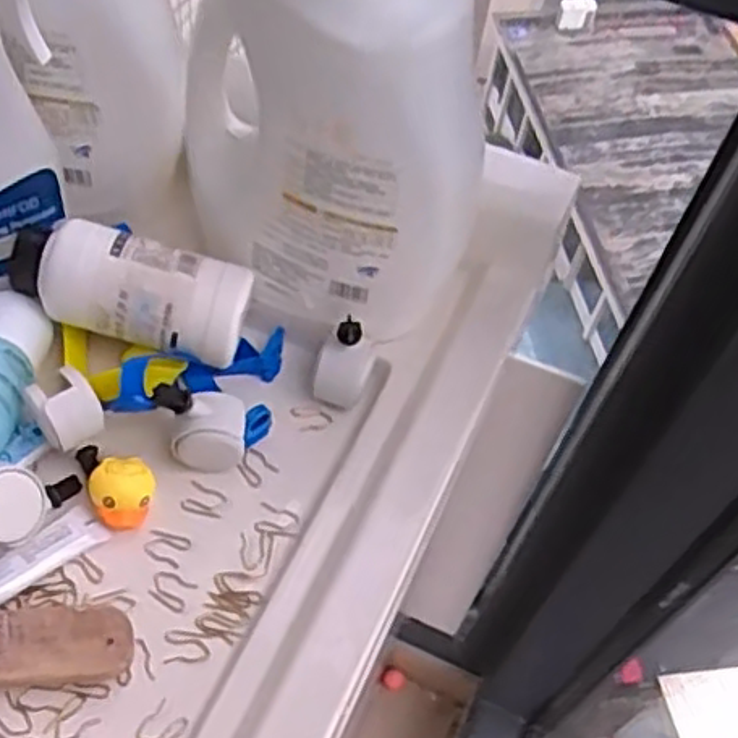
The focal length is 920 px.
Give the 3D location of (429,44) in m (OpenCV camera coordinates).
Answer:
(0.027, -0.146, 0.438)

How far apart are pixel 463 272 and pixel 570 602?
1.467ft

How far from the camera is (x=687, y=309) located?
2.089 ft

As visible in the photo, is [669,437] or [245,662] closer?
[245,662]

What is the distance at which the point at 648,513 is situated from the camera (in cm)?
74.7

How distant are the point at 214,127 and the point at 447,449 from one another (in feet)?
0.778

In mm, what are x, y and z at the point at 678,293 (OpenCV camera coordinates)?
(209, -49, 645)

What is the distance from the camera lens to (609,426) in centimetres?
74.4

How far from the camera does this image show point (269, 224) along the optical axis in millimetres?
526

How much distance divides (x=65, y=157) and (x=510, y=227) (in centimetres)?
27.7

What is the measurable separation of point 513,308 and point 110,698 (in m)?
0.333

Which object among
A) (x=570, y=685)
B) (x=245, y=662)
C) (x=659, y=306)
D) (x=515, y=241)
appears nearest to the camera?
(x=245, y=662)

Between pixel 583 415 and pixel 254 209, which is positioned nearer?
pixel 254 209

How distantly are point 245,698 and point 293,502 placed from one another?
120 millimetres

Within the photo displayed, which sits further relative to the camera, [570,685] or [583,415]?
[570,685]

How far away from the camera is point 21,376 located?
503 mm

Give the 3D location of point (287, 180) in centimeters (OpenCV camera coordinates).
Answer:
(-4.4, -9.8, 49.9)

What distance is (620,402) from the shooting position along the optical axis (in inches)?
28.27

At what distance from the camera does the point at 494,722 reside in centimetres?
118.9

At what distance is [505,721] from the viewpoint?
117.7 centimetres

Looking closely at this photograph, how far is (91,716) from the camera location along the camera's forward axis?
1.414 feet

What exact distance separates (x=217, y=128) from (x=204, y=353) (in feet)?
0.445

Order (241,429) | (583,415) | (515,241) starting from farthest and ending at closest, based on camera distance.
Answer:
(583,415) → (515,241) → (241,429)
